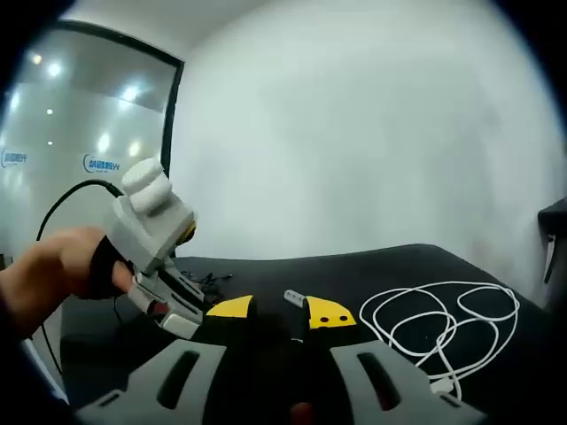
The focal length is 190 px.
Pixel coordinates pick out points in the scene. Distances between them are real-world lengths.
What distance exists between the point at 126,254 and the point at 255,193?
65.2 centimetres

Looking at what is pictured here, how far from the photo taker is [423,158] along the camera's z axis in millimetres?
452

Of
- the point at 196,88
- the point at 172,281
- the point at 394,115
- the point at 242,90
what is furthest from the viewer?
the point at 196,88

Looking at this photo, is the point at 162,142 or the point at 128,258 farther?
the point at 162,142

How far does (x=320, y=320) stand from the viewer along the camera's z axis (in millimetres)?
80

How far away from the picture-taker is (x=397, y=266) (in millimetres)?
343

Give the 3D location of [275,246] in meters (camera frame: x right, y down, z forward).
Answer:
(-0.029, 0.124, 0.712)

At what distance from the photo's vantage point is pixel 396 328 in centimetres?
14.5

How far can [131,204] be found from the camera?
0.108 meters

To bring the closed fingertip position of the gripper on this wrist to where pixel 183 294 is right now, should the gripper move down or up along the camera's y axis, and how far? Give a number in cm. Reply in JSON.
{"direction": "down", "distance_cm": 2.5}

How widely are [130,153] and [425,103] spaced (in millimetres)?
1460

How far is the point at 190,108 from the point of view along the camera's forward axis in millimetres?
983

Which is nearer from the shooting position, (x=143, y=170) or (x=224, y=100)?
(x=143, y=170)

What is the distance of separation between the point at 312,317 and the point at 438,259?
392mm

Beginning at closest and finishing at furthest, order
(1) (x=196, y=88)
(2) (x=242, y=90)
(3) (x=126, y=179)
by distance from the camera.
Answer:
(3) (x=126, y=179) → (2) (x=242, y=90) → (1) (x=196, y=88)

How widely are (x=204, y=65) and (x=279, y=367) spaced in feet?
5.254

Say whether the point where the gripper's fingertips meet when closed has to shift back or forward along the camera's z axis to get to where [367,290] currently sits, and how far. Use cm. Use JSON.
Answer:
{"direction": "forward", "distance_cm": 14.2}

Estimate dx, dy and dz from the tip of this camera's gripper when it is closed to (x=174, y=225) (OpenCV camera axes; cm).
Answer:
(-9.9, -4.6, 0.4)

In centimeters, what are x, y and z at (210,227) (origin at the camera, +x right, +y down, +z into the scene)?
(-36.5, 6.4, 88.4)

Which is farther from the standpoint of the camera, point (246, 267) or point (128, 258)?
point (246, 267)

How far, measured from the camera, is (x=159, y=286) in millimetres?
126

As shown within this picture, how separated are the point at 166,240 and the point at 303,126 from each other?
644 millimetres

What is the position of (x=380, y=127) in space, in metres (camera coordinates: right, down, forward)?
(0.321, -0.287, 0.512)

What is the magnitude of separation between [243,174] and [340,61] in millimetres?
652

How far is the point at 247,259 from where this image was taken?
0.764 metres

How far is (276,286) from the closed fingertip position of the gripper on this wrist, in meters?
0.268

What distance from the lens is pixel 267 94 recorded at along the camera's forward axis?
0.713 metres
